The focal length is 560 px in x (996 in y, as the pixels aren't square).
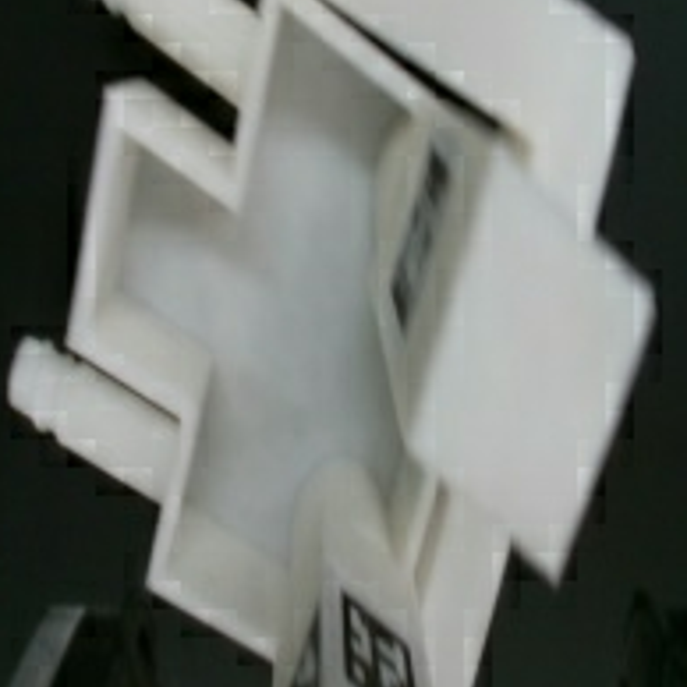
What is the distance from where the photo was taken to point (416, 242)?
4.56 inches

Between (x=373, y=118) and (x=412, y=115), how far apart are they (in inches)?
0.95

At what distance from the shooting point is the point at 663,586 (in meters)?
0.203

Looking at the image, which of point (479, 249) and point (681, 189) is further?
point (681, 189)

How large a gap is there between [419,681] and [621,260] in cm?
10.4

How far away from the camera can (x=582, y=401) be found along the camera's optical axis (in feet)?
0.306

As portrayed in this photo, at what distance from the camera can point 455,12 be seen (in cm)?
13.9

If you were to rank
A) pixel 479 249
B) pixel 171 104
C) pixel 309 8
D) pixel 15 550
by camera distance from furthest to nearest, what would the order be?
pixel 15 550 → pixel 171 104 → pixel 309 8 → pixel 479 249

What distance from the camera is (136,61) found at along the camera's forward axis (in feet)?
0.536

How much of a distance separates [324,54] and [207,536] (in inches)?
3.65

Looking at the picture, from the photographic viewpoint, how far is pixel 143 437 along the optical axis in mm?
166

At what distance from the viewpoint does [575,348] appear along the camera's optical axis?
9.2 centimetres

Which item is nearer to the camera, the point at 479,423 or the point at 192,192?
the point at 479,423

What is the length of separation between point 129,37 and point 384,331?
0.093m

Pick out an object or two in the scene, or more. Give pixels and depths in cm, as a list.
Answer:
- X-braced panel (292, 313): 17.7 cm

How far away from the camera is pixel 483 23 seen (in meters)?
0.139

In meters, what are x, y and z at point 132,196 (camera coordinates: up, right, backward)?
(0.025, -0.063, -0.169)

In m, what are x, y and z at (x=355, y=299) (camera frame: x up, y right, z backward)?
(0.008, 0.004, -0.177)
